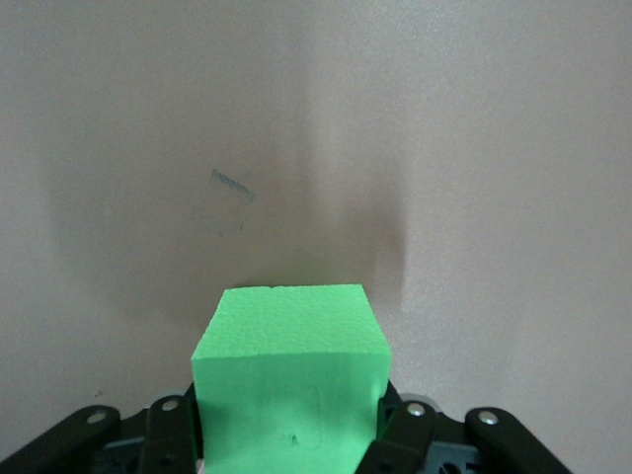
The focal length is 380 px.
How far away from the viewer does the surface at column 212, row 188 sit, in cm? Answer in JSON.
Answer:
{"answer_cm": 15.8}
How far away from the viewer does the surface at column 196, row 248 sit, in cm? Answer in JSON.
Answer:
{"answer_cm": 16.4}
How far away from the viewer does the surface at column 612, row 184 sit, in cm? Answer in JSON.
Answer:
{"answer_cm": 16.0}
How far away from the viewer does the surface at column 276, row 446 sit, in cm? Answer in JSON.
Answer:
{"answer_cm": 11.5}
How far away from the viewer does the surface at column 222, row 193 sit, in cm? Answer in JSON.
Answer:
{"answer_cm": 15.9}
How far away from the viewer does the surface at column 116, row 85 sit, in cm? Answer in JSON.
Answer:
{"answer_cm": 14.9}
